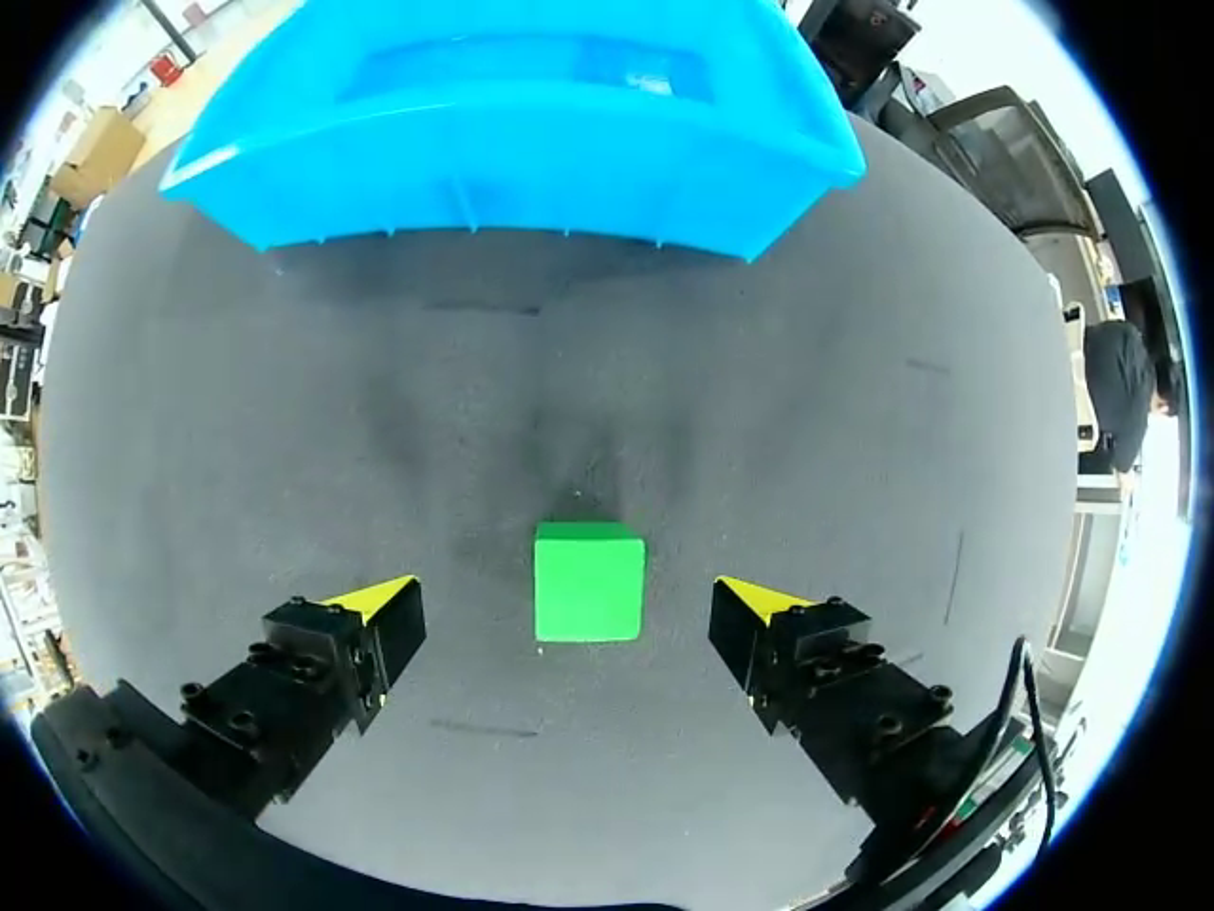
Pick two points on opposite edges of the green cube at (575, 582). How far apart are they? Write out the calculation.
True span ≈ 2.7 cm
Edges: (535, 582), (643, 582)
Apparent span = 643 − 535 = 108 px
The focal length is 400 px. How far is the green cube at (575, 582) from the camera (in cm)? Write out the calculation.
Depth = focal length × true span / apparent span = 400 × 2.7 / 108 = 10.0 cm
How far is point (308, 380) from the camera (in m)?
0.121
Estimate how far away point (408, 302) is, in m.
0.124
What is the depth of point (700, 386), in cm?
13.0
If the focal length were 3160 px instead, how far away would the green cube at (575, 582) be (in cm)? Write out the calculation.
Depth = focal length × true span / apparent span = 3160 × 2.7 / 108 = 79.0 cm
